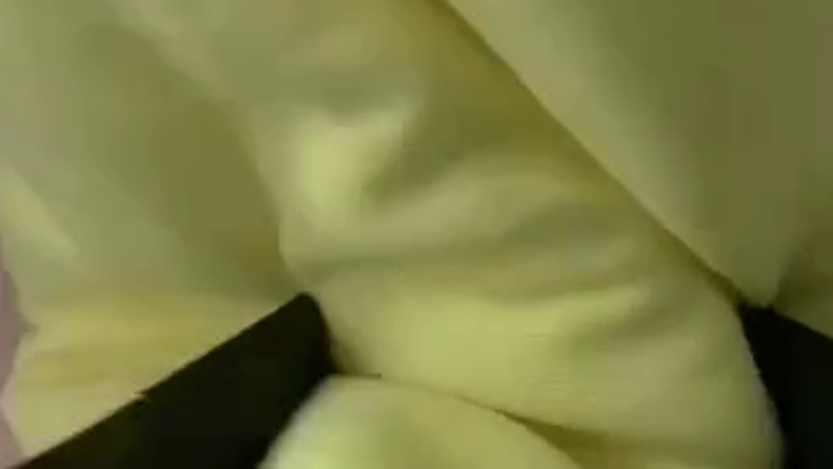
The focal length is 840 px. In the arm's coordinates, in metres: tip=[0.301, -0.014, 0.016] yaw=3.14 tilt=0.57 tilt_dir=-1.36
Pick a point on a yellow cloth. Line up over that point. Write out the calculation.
Yellow cloth: at (506, 341)
Going straight down, the gripper lands at: (527, 350)
Gap right in the picture ≈ 0.000 m
Gap up in the picture ≈ 0.000 m
Picture right, in the arm's axes = (cos(yaw), sin(yaw)) = (cos(3.14), sin(3.14)) = (-1.000, 0.002)
Picture up, in the arm's axes = (-sin(yaw), cos(yaw)) = (-0.002, -1.000)
Move = gap right * picture right + gap up * picture up = 0.000 * (-1.000, 0.002) + 0.000 * (-0.002, -1.000) = (0.000, 0.000) m
Goal = tip + move = (0.301, -0.014) + (0.000, 0.000) = (0.301, -0.014) m
Length of the move = sqrt(0.000^2 + 0.000^2) = 0.000 m
Lined up before the move (within 0.02 m)? 0.000 < 0.02, so yes
